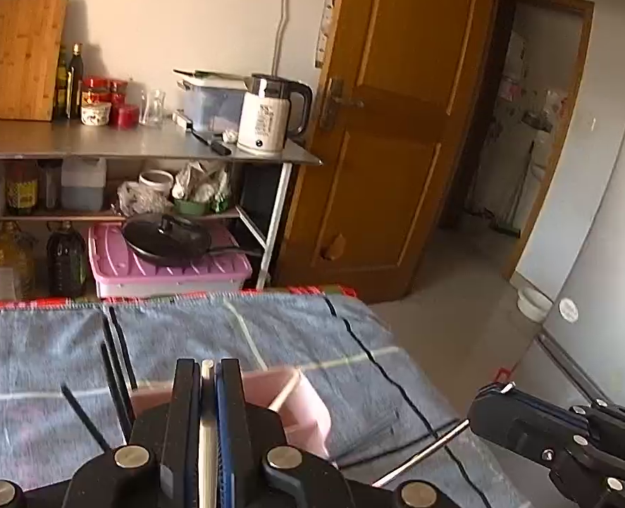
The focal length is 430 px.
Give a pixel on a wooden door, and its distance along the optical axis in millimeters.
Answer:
(399, 63), 1481 millimeters

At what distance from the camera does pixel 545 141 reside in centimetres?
357.9

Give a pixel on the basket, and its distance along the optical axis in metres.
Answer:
[304,411], 0.335 metres

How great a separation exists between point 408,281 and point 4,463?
2.035m

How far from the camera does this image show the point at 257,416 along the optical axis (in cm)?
9.5

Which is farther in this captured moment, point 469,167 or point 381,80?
point 469,167

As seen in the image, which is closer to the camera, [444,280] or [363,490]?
[363,490]

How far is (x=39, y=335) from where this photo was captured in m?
0.449

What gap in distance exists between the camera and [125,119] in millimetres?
1310

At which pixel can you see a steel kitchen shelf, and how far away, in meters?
[113,141], 1.143 meters

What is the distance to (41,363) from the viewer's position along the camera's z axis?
1.360 ft

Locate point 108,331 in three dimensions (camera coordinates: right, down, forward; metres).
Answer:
(-0.254, 0.100, 0.498)

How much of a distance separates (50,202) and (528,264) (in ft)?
9.357

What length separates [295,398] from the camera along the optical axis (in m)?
0.343

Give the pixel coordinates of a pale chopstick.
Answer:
(207, 478)

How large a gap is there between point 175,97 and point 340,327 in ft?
3.968

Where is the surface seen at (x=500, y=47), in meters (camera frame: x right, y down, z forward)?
(1.528, -1.534, 2.842)

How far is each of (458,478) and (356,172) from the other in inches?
52.08

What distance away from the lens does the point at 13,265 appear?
125.2 centimetres

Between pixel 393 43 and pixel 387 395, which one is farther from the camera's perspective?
pixel 393 43

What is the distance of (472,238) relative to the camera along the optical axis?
3.476m
